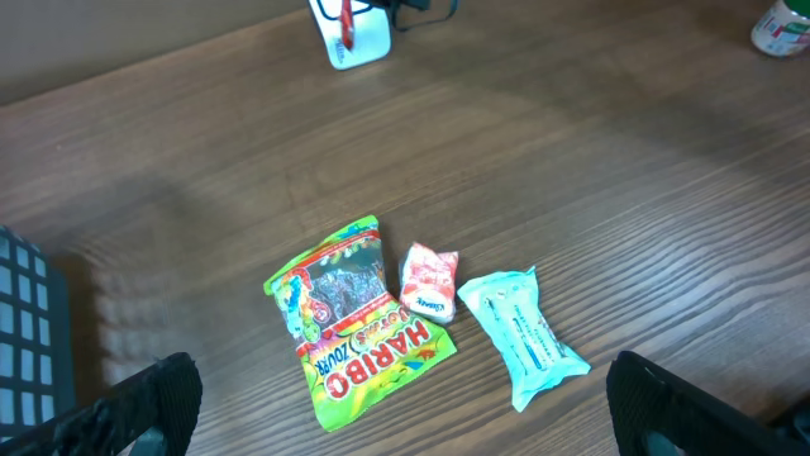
Please estimate how far the teal packet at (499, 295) lies ahead of the gripper tips along its pointing axis.
A. 37 cm
B. 26 cm
Answer: B
State the lateral offset of the teal packet with respect to the gripper tips.
A. 9 cm right
B. 9 cm left
Answer: A
